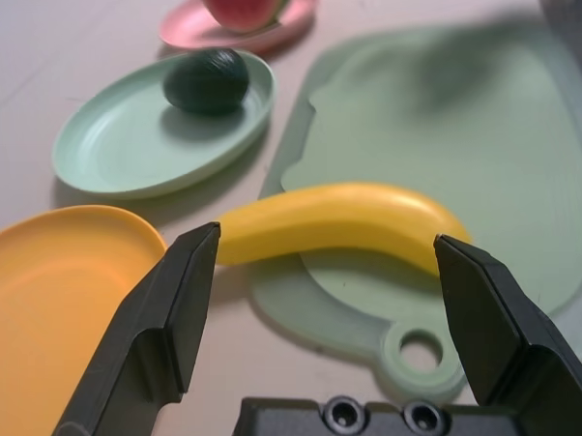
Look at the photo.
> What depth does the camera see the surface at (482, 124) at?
The surface at (482, 124) sits about 0.254m away.
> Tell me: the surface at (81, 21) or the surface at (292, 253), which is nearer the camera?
That would be the surface at (292, 253).
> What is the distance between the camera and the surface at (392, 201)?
I'd say 0.186m.
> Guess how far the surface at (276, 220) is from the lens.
That's 0.193m.
